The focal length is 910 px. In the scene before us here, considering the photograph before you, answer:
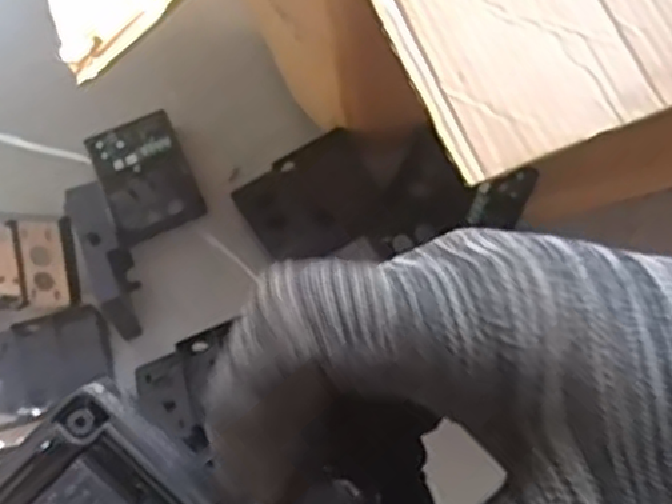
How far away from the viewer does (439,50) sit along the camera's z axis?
0.55 metres

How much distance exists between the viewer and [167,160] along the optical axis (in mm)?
903

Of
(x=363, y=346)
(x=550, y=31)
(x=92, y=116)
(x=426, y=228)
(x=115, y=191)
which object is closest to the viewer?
(x=363, y=346)

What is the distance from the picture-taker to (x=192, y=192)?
895mm

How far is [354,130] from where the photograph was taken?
0.85 metres

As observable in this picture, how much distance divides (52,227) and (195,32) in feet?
1.06

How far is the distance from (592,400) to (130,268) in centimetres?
74.3

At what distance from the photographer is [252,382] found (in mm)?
182

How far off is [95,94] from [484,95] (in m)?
0.60

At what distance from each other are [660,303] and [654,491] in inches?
1.55

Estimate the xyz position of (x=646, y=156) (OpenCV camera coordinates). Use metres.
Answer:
(0.288, -0.089, 0.832)

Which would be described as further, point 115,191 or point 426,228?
point 115,191

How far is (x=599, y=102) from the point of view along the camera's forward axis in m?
0.53

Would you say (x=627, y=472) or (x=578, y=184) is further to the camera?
(x=578, y=184)

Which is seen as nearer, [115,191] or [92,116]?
[115,191]

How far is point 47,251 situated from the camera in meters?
0.82

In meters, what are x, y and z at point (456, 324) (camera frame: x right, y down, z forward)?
(0.024, 0.014, 0.180)

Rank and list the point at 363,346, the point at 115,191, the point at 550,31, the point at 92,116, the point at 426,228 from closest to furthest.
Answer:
the point at 363,346
the point at 550,31
the point at 426,228
the point at 115,191
the point at 92,116

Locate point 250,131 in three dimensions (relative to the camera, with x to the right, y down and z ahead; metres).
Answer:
(-0.092, -0.130, 0.985)

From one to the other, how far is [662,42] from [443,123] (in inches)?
5.75

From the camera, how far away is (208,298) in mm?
854

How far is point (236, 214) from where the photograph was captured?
878mm

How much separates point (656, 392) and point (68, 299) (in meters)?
0.72
